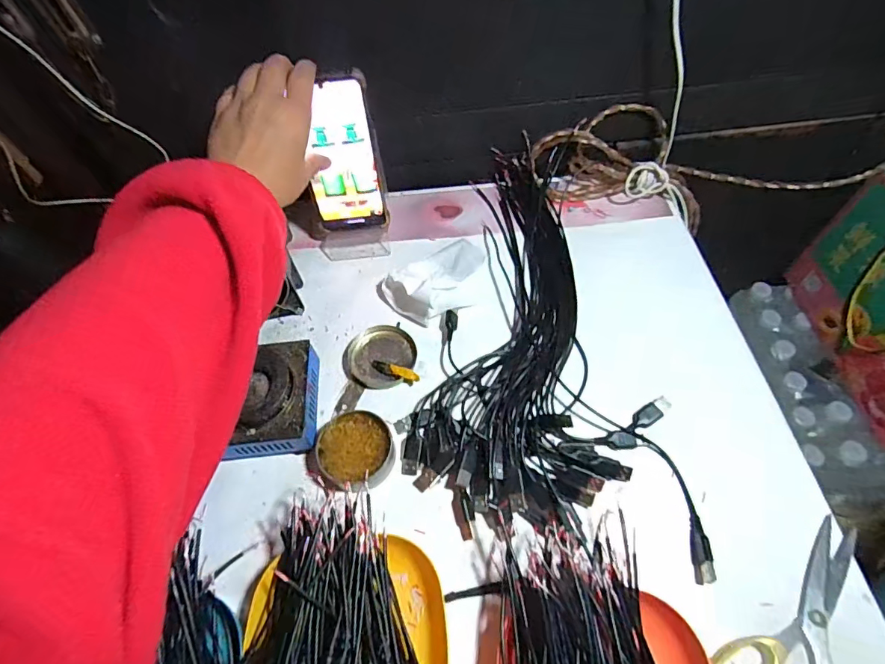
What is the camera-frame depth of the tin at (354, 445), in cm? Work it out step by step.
Edge pixels: (313, 449), (395, 449)
Physical size across the view ~ 7.0 cm
Size in pixels = 395 - 313 = 82 px
Focal length ~ 460 px
Depth = focal length * physical size / size in pixels = 460 * 7.0 / 82 = 39.3 cm
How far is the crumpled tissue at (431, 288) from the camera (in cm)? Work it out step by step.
Edge pixels: (384, 301), (484, 251)
Physical size across the view ~ 11.8 cm
Size in pixels = sqrt((484 - 384)**2 + (301 - 251)**2) = 112 px
Depth = focal length * physical size / size in pixels = 460 * 11.8 / 112 = 48.5 cm
